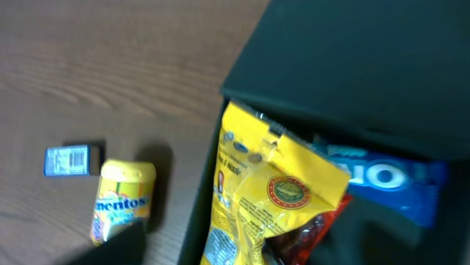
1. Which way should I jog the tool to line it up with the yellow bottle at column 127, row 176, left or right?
The answer is left.
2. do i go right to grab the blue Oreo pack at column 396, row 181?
yes
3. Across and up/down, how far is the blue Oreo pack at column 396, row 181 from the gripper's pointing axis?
Move 4.8 in right and 2.0 in down.
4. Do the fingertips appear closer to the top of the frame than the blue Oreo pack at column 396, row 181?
No.
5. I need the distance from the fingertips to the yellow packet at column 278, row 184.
approx 3.6 in
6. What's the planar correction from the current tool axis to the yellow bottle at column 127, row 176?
It's 5.2 in left and 3.1 in down.
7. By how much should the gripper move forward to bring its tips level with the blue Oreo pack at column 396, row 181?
4.2 in or so.
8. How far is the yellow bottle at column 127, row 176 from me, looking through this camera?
I'd estimate 10.5 in.
